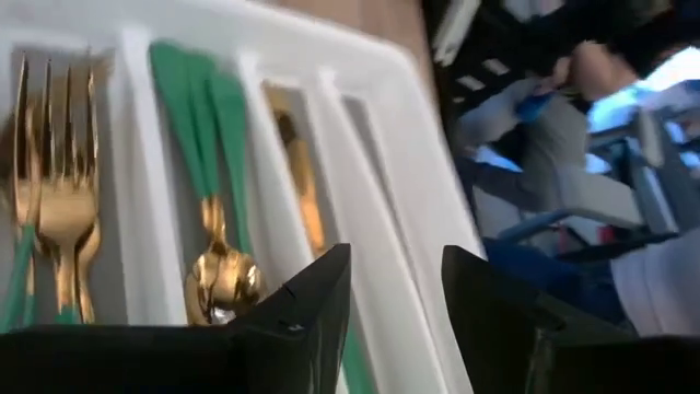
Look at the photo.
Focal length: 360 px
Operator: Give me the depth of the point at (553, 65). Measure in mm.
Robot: 546
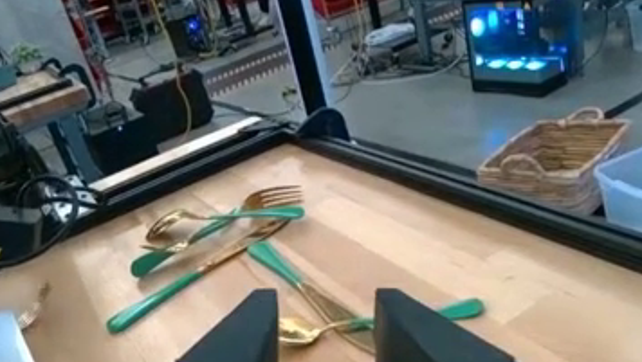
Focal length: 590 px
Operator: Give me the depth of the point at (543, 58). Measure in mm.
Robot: 3527
